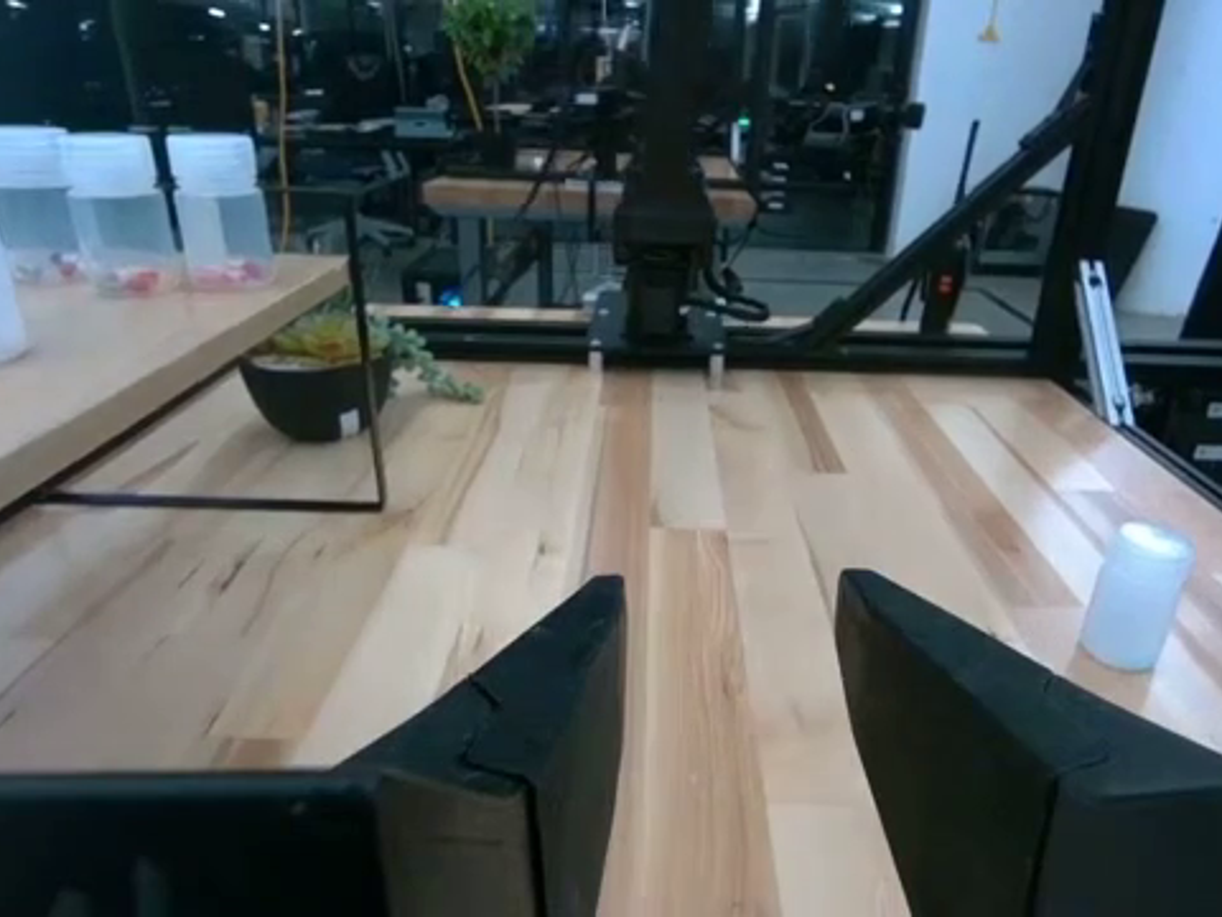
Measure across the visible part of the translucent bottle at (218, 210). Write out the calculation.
Actual size ≈ 3.6 cm
Edge pixels: (180, 216), (263, 203)
Apparent size = √((263 − 180)² + (216 − 203)²) = 84 px
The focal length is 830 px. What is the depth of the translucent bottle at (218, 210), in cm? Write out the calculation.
Depth = focal length × actual size ÷ apparent size = 830 × 3.6 ÷ 84 = 35.6 cm
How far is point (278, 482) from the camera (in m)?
0.518
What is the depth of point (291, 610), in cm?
39.7
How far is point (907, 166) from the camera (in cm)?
381.0
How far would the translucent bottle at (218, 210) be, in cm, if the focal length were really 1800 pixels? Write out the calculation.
Depth = focal length × actual size ÷ apparent size = 1800 × 3.6 ÷ 84 = 77.1 cm
